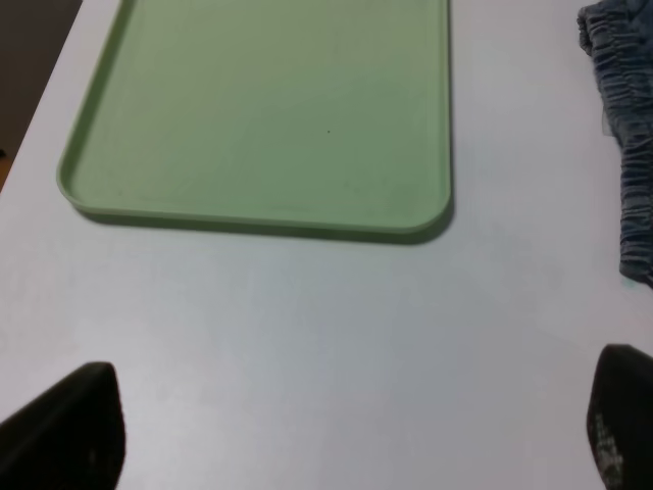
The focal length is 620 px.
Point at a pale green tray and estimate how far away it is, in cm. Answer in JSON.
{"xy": [275, 112], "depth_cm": 46.1}
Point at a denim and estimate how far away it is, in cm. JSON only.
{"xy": [615, 26], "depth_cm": 45.4}
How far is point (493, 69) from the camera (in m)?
0.49
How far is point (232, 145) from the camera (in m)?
0.45
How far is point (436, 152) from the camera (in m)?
0.44
